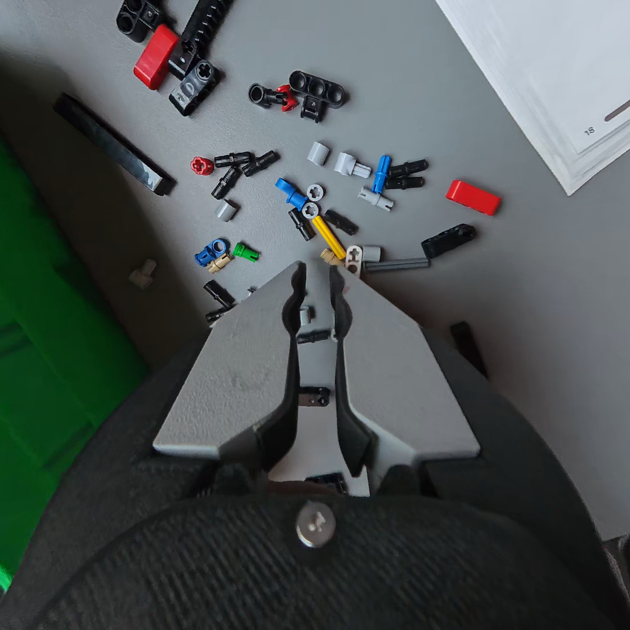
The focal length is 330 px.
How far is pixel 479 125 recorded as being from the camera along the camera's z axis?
0.14 m

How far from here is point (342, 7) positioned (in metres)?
0.12

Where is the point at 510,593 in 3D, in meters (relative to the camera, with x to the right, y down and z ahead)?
(0.026, 0.037, 0.045)

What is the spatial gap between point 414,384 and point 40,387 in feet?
0.43

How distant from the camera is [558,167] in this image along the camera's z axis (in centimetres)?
13.7

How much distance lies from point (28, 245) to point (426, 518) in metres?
0.17

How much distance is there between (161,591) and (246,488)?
17 millimetres

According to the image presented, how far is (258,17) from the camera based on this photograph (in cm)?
12.6

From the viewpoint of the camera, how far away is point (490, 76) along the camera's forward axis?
0.419 ft

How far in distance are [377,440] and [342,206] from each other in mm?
112

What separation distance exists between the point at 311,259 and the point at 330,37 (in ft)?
0.30

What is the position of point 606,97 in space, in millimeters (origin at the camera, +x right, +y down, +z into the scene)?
(119, -89, 126)

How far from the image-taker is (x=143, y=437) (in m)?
0.07

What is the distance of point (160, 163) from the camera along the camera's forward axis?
14.8 centimetres

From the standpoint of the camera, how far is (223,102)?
137 millimetres

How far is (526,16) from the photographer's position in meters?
0.12

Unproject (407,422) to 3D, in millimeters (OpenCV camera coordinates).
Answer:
(20, 23, 70)

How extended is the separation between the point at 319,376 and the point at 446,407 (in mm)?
115
